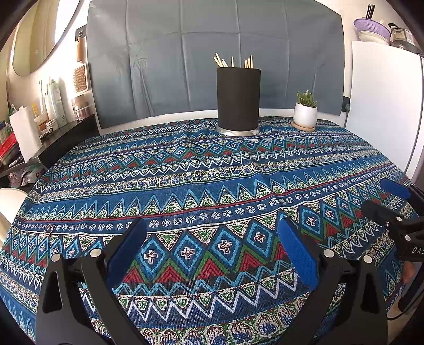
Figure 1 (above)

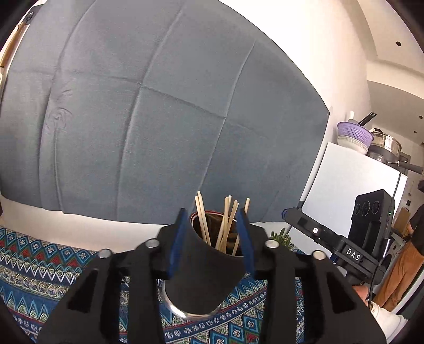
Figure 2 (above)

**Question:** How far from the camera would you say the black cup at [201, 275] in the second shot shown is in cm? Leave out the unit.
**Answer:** 16.8

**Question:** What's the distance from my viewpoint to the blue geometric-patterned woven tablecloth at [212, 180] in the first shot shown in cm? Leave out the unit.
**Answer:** 23.9

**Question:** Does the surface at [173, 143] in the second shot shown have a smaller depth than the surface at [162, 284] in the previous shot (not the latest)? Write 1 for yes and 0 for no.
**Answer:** 0

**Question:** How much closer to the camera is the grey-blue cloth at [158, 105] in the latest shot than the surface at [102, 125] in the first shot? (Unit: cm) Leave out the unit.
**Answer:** 25.4

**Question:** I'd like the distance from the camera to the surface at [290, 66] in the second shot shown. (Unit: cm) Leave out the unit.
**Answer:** 41.5

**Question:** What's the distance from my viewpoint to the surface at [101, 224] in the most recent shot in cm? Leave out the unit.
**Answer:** 31.4

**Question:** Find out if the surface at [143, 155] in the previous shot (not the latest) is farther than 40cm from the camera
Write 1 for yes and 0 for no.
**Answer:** 0

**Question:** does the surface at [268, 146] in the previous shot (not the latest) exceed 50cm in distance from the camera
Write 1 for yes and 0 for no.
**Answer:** 0

